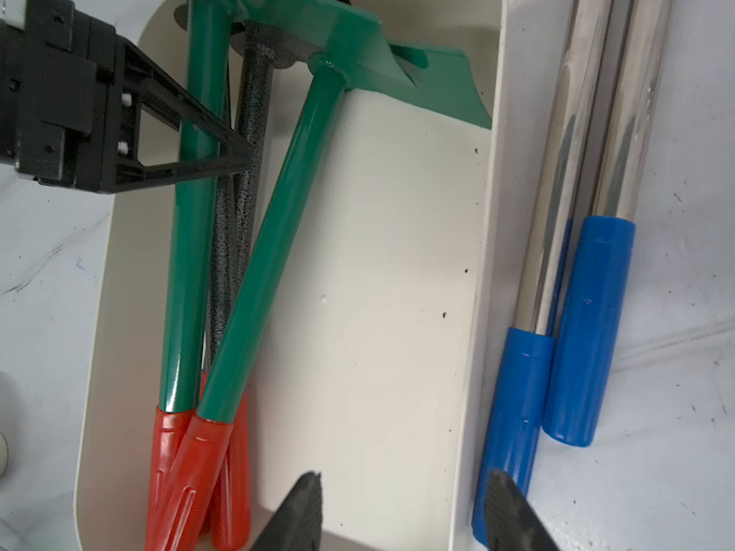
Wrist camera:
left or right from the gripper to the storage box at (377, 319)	Left.
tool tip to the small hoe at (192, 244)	213 millimetres.
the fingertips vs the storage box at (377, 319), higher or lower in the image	Lower.
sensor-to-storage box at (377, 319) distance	258 millimetres.
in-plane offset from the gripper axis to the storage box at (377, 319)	Left 22 millimetres and down 51 millimetres.
